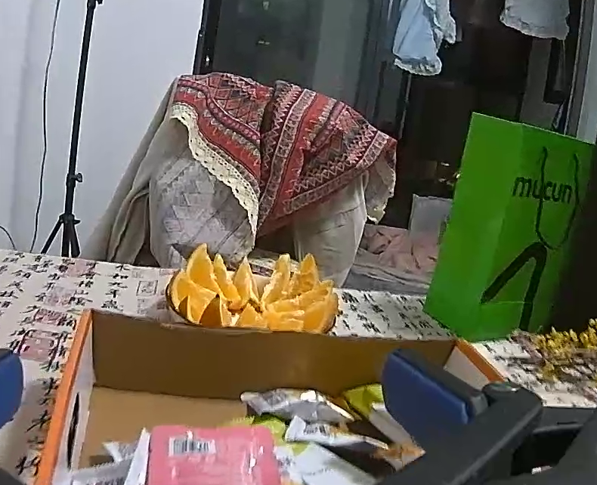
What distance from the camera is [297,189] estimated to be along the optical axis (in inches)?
48.60

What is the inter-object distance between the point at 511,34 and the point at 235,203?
259.9 cm

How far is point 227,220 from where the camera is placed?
1.169 meters

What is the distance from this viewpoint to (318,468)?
340 mm

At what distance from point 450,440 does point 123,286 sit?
0.606m

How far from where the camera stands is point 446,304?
723mm

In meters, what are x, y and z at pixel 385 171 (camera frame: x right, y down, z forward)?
(0.217, -0.172, 1.388)

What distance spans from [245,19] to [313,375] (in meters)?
1.805

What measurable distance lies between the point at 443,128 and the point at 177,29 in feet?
6.113

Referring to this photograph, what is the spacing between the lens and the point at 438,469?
0.246 ft

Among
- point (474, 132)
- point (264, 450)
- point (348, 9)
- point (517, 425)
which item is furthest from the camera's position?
point (348, 9)

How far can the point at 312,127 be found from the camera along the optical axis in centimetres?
121.6

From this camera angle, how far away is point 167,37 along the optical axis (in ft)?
5.852

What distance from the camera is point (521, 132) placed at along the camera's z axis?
2.031 ft

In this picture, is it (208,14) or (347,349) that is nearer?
(347,349)

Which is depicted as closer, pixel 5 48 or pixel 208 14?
pixel 5 48

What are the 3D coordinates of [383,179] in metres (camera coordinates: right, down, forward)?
(0.215, -0.155, 1.401)

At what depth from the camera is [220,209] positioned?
1.173 m

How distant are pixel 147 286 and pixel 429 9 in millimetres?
2380

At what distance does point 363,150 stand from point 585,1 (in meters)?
1.782

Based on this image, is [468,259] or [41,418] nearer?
[41,418]

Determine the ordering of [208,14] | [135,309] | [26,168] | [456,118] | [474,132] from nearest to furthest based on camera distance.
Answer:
[135,309] → [474,132] → [26,168] → [208,14] → [456,118]

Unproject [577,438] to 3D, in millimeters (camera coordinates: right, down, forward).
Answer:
(47, 32, 82)
